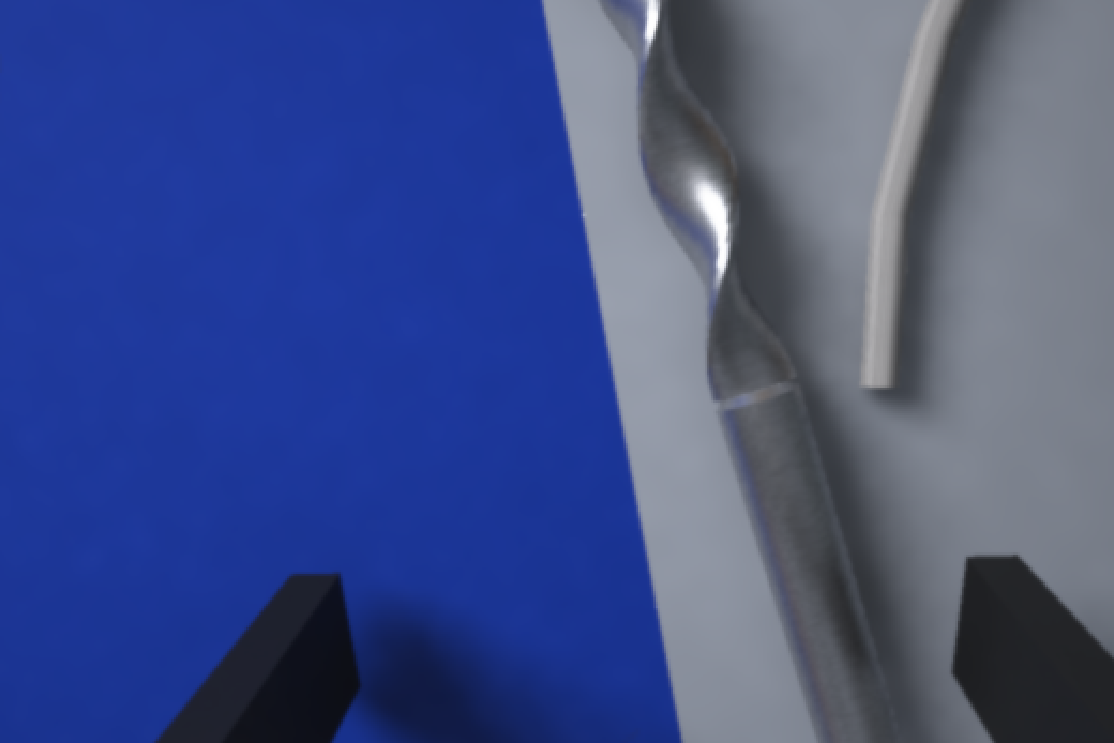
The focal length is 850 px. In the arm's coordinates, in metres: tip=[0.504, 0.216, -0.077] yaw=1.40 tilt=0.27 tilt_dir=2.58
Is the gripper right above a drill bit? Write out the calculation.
Drill bit: pixel (757, 399)
Where the gripper would land: (643, 603)
Error right in the image: about 0.015 m
Error up in the image: about 0.031 m
Image right, in the arm's axes = (cos(yaw), sin(yaw)) = (cos(1.40), sin(1.40)) = (0.170, 0.985)
Image up, in the arm's axes = (-sin(yaw), cos(yaw)) = (-0.985, 0.170)
Move = error right * image right + error up * image up = 0.015 * (0.170, 0.985) + 0.031 * (-0.985, 0.170) = (-0.028, 0.020) m
Target = tip + move = (0.504, 0.216) + (-0.028, 0.020) = (0.476, 0.236) m
Length of the move = sqrt((-0.028)^2 + 0.020^2) = 0.034 m
Lined up (within 0.02 m)? 0.034 >= 0.02, so no
